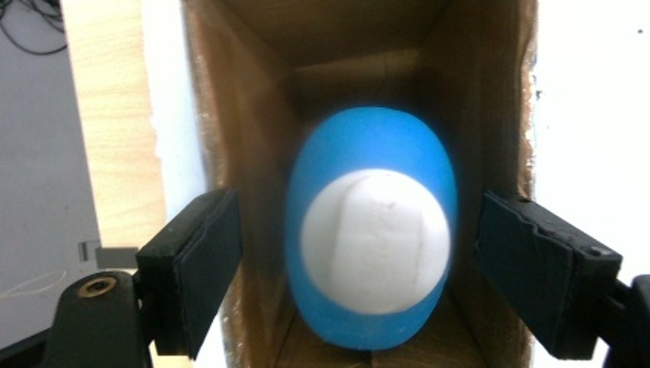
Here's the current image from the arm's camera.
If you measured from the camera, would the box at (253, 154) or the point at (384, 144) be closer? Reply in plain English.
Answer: The point at (384, 144) is in front.
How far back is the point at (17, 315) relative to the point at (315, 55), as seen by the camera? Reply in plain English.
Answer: Just about 896 millimetres.
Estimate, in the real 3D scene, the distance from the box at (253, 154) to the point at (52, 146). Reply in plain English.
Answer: Roughly 1223 millimetres in a straight line.
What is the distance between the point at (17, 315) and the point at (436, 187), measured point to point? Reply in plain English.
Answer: Best guess: 1544 millimetres.
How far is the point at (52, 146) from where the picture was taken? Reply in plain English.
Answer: Roughly 1035 millimetres from the viewpoint.
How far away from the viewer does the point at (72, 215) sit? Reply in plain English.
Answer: The point at (72, 215) sits about 1050 millimetres away.
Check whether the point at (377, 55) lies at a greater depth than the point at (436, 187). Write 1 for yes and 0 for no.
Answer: 1
